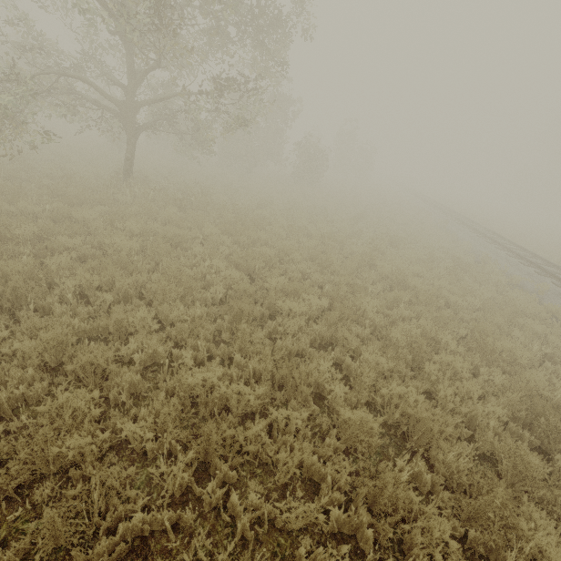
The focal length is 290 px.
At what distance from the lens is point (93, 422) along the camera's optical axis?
3369 mm

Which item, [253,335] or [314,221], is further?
[314,221]

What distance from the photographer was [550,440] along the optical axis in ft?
15.5

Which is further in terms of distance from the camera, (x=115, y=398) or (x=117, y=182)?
(x=117, y=182)

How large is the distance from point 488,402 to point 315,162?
22.1 meters

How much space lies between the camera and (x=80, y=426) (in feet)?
10.4

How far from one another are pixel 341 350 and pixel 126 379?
3819mm

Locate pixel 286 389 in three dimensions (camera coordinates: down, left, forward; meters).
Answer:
(1.81, -0.10, 4.86)

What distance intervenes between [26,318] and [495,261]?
637 inches

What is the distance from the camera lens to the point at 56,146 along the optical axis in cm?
1559

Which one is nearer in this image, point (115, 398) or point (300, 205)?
point (115, 398)

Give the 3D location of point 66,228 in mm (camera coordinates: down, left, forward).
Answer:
(-1314, 5357, 7261)

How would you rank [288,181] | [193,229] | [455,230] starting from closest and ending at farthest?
[193,229] → [455,230] → [288,181]

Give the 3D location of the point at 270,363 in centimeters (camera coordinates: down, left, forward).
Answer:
(142, 16, 497)

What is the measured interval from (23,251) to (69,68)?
1167 centimetres

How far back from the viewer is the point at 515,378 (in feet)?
20.4

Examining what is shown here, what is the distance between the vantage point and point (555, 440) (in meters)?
4.73

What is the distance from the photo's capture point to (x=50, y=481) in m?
2.77

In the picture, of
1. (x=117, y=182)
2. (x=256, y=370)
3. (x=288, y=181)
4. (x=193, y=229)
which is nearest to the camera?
(x=256, y=370)

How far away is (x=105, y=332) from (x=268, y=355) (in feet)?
9.34

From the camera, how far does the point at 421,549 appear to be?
3.06 m

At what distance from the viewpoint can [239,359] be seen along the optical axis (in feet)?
17.3

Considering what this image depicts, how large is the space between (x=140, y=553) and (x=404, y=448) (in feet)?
11.7
